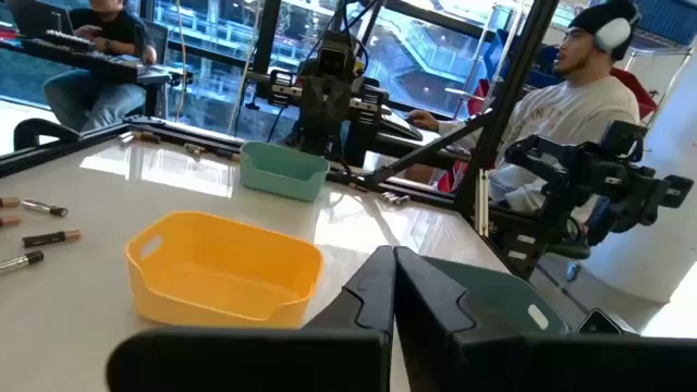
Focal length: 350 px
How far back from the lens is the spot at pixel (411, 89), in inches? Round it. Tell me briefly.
Its depth is about 115 inches.
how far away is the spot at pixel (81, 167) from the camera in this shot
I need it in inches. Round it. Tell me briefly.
The camera is 19 inches from the spot at pixel (81, 167).
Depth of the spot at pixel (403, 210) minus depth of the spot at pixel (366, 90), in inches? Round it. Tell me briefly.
5 inches behind.
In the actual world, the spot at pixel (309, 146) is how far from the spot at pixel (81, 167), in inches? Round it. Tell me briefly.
Looks like 15 inches.
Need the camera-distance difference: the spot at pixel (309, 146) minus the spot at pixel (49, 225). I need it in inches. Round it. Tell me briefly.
About 14 inches.
